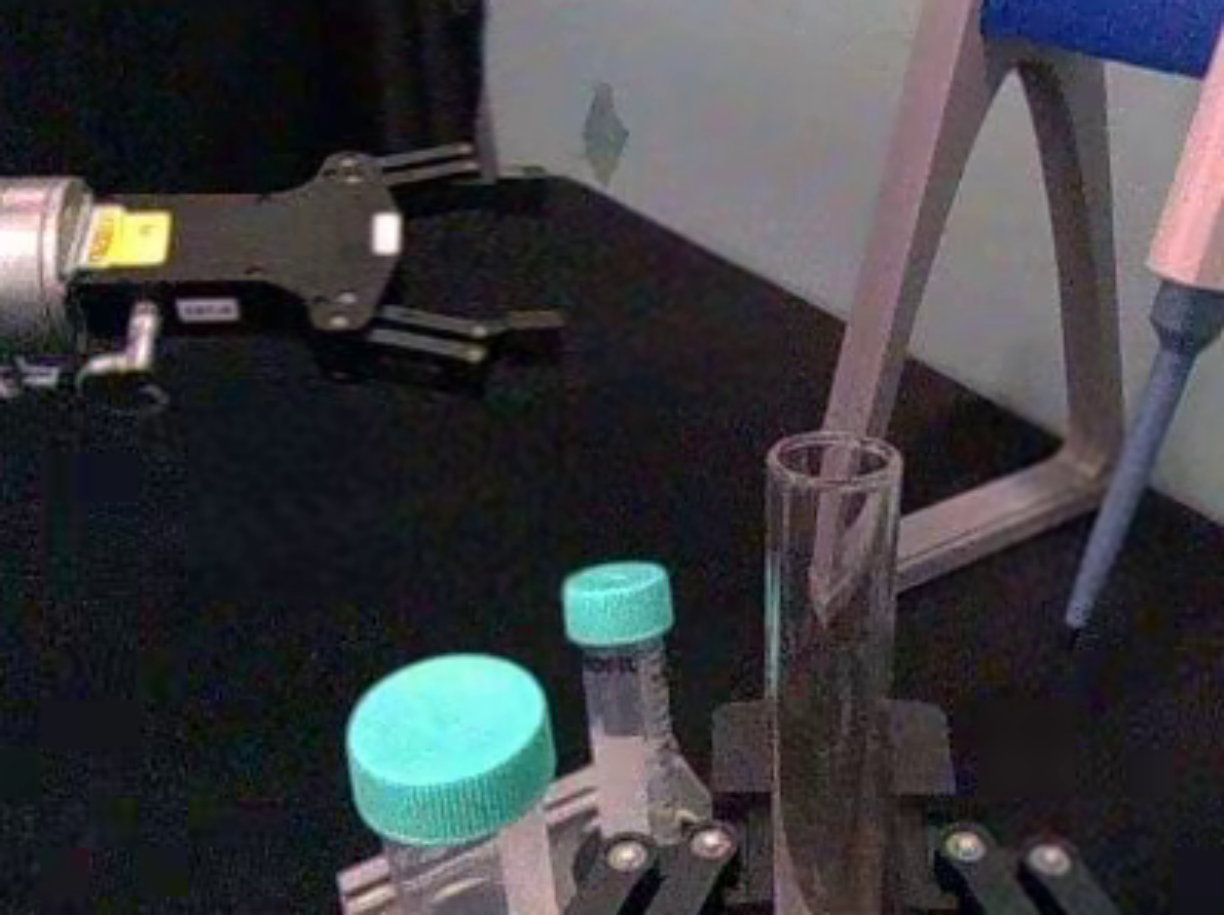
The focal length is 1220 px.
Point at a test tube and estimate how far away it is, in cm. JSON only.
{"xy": [830, 630], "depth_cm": 13.8}
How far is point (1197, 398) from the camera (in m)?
0.490
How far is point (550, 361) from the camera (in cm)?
39.4
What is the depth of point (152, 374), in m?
0.367
